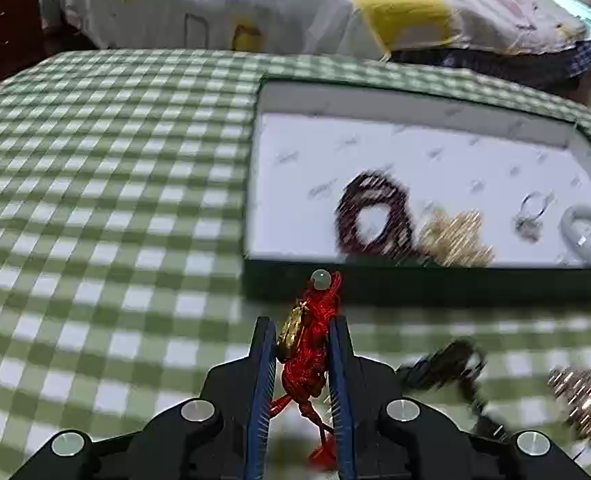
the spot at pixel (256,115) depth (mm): 291
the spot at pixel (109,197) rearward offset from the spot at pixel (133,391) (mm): 91
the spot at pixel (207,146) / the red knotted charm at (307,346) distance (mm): 234
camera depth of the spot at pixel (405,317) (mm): 216
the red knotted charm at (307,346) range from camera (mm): 115
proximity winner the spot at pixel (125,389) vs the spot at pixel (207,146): spot at pixel (125,389)
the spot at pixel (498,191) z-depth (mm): 306
